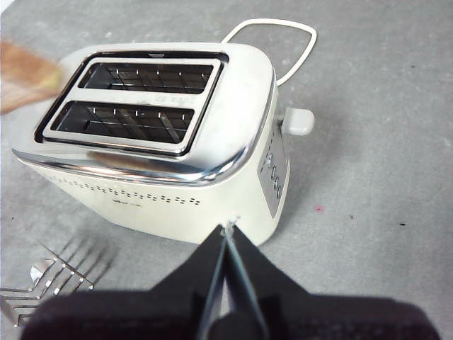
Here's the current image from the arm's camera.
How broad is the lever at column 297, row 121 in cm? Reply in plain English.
Somewhere near 2.9 cm.
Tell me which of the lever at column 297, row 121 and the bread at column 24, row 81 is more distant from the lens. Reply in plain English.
The farther one is the lever.
